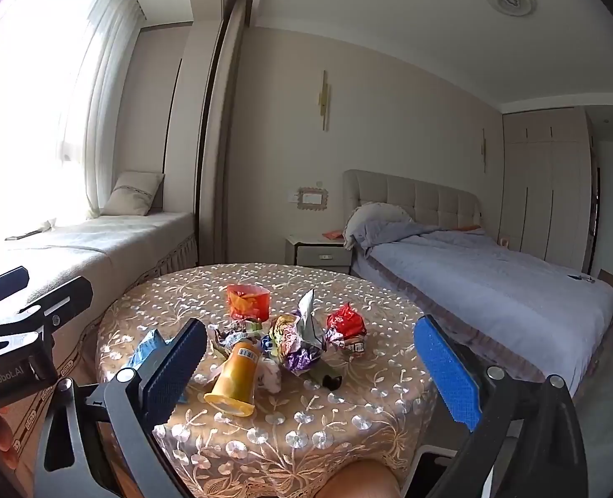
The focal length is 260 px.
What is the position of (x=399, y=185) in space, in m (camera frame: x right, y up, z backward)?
(0.907, 0.620, -2.329)

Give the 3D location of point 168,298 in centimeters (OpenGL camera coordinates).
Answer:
(-33.8, -12.0, -55.7)

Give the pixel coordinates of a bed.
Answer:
(498, 285)

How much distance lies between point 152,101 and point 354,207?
1883 millimetres

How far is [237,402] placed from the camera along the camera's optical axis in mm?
233

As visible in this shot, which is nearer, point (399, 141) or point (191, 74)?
point (191, 74)

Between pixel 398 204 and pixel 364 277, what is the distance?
92.4 centimetres

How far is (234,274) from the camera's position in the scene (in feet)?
2.576

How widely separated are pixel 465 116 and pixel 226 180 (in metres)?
2.883

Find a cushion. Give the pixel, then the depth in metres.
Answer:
[134, 194], 1.353 metres

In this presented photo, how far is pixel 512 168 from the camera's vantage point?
2.611 metres

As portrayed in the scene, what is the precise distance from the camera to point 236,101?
1.857m

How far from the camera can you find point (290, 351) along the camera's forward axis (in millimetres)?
305

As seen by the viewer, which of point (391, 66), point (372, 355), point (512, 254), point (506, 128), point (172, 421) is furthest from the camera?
point (506, 128)

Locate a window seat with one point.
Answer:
(102, 244)

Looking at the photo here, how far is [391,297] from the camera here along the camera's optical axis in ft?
2.249

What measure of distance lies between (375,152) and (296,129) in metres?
0.783

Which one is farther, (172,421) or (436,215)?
(436,215)

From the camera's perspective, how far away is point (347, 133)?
2169mm

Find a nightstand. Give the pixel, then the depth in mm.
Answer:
[319,252], 1916 mm

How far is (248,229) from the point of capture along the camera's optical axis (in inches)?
84.14

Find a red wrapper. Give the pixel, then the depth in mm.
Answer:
[346, 325], 420 mm
